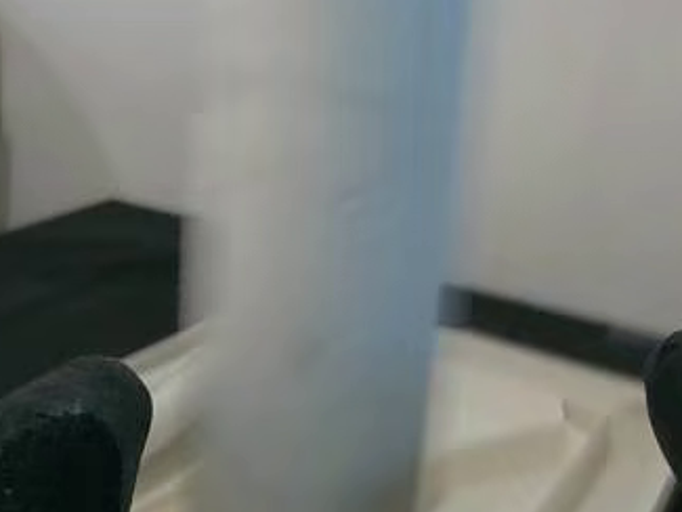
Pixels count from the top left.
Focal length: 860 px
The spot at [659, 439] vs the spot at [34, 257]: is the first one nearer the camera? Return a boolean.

true

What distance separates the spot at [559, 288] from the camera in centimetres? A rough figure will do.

82

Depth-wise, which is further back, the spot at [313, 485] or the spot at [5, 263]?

spot at [5, 263]

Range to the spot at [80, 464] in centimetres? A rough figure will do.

8

